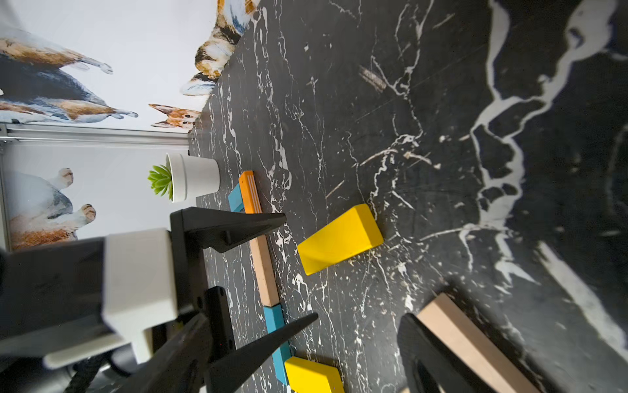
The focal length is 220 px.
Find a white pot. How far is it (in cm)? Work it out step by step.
Pixel: (195, 177)
Endpoints: (191, 156), (197, 196)
Size in the image = sqrt((197 - 191)^2 + (196 - 156)^2) = 40 px
Actual size ≈ 7.6 cm
Distance from the camera = focal length * actual size / size in the image = 220 * 7.6 / 40 = 41.8 cm
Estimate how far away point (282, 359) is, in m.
0.280
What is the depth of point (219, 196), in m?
0.485
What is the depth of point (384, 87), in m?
0.151
